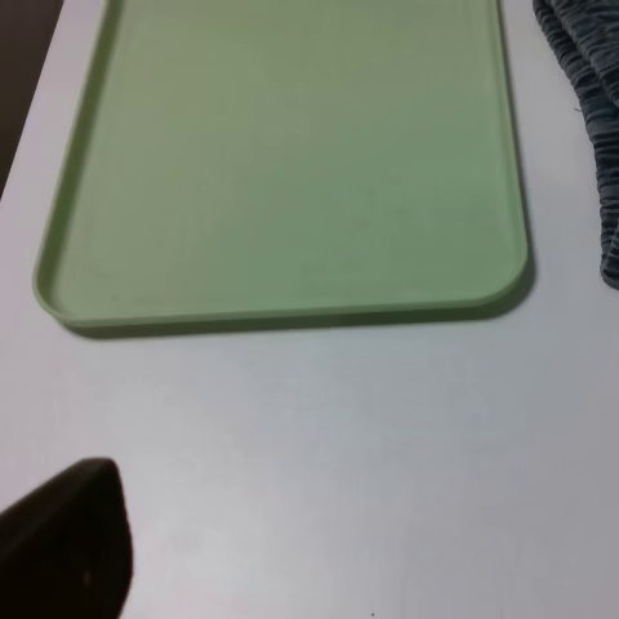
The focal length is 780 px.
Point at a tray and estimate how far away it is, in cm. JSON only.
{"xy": [279, 157], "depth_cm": 48.2}
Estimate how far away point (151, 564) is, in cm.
35.0
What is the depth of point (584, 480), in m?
0.36
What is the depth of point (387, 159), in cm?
47.8
